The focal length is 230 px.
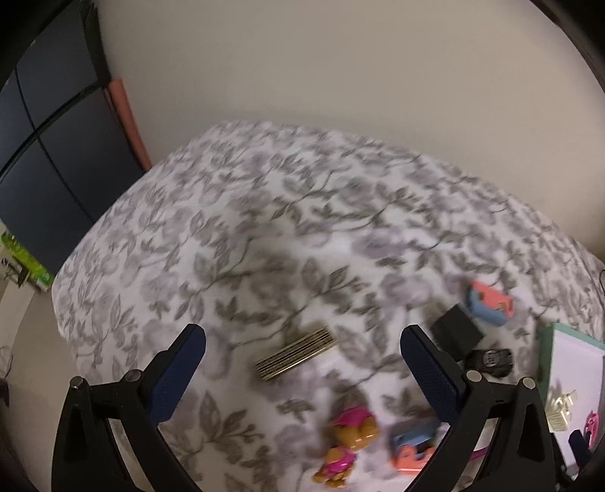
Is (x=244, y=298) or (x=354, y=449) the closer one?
(x=354, y=449)

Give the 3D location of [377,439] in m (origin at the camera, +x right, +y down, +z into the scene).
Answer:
(0.071, 0.169, 0.162)

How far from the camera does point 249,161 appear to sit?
435mm

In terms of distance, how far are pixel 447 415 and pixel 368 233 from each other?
0.262 meters

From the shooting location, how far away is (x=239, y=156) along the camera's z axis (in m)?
0.455

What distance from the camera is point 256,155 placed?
448 mm

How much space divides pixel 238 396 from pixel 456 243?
332mm

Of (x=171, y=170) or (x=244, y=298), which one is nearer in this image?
(x=244, y=298)

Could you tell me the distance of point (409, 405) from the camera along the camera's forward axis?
0.177 m

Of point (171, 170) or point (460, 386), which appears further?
point (171, 170)

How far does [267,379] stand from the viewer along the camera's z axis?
198 millimetres

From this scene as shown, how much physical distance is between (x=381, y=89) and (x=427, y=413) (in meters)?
0.550

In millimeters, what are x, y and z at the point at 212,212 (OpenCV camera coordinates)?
(-146, -78, 355)

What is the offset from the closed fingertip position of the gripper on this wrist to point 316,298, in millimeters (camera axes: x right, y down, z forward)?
(17, 8, 124)

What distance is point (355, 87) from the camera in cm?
39.8

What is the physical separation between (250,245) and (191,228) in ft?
0.382

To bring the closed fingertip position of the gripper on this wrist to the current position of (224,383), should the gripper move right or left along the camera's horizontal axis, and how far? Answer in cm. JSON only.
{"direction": "left", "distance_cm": 7.9}

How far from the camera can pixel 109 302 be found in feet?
0.897

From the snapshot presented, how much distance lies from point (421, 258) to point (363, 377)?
164 millimetres

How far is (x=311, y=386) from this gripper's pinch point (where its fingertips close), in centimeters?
11.2

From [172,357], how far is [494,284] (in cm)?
34.7

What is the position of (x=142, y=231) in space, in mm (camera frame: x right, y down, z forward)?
(-294, -54, 355)

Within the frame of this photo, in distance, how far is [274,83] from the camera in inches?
18.92

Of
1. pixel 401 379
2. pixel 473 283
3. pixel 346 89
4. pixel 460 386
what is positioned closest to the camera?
pixel 460 386

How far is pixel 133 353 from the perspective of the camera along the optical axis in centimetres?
22.6

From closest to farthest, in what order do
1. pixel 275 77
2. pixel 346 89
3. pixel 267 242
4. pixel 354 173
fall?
pixel 267 242 < pixel 354 173 < pixel 346 89 < pixel 275 77

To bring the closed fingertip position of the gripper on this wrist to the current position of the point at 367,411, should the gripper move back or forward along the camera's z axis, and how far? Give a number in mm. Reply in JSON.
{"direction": "forward", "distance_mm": 30}
